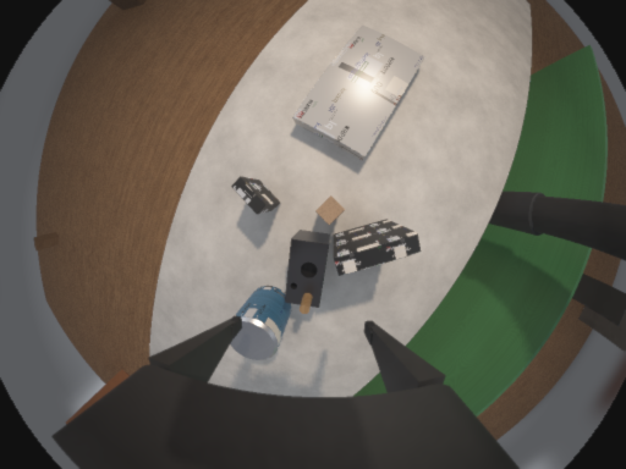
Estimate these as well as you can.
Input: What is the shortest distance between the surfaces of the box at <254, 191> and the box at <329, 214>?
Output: About 6 cm.
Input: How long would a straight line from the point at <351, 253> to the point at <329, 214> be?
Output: About 5 cm.
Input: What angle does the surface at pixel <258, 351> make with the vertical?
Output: About 90°.
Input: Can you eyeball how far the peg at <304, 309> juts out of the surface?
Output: About 3 cm.
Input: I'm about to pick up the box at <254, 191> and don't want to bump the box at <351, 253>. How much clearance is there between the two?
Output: About 9 cm.
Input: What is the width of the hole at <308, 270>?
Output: About 2 cm.
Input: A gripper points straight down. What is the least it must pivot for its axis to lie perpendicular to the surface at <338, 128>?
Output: About 0°.
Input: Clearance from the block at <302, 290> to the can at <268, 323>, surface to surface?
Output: About 2 cm.
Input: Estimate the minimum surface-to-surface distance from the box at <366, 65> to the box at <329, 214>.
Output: About 7 cm.
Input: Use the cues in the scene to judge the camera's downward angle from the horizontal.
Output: About 79°.
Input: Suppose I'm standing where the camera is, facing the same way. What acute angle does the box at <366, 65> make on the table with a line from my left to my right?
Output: About 59°.
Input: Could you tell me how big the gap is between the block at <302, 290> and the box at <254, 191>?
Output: About 5 cm.
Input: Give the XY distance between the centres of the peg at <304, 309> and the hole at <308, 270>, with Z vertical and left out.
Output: About 4 cm.
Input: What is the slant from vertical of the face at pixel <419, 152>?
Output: About 90°.
